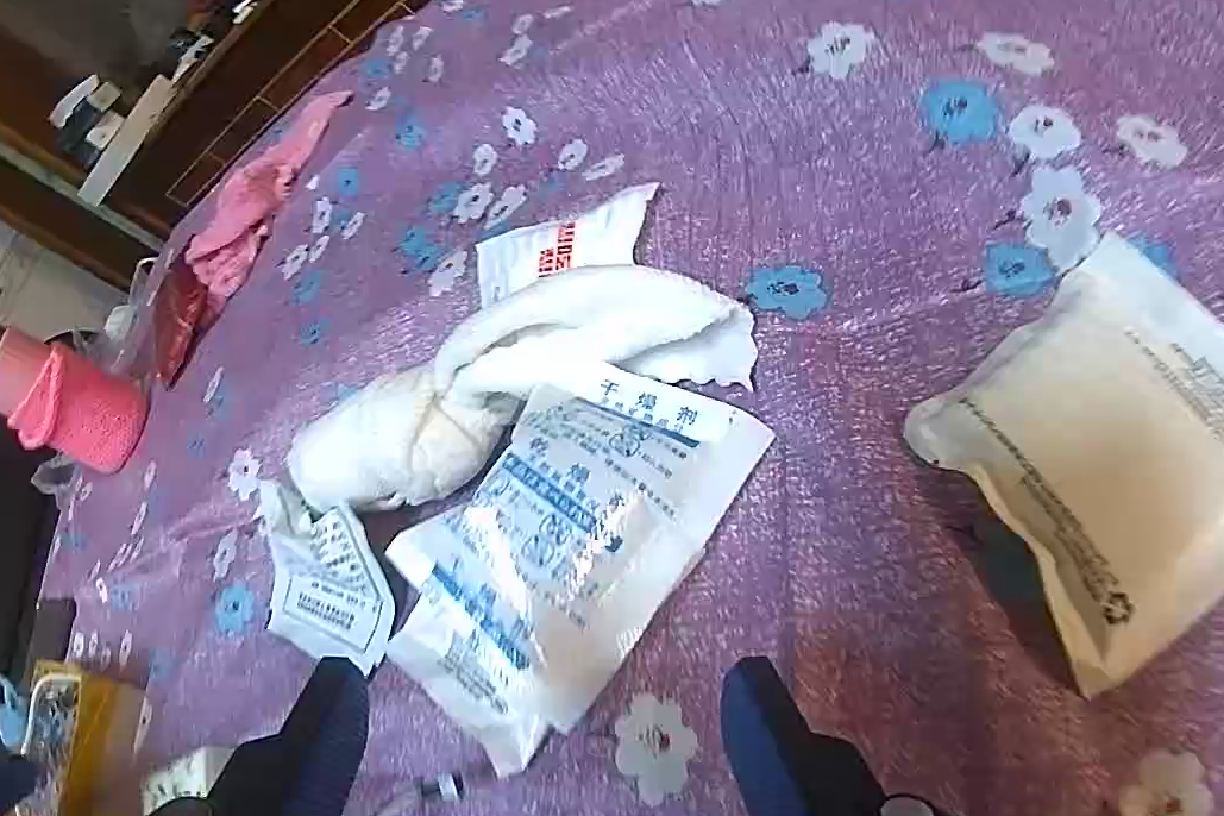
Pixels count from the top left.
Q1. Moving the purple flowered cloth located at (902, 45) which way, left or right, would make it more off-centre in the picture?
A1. right

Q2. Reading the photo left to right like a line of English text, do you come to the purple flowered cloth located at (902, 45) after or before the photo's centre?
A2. after

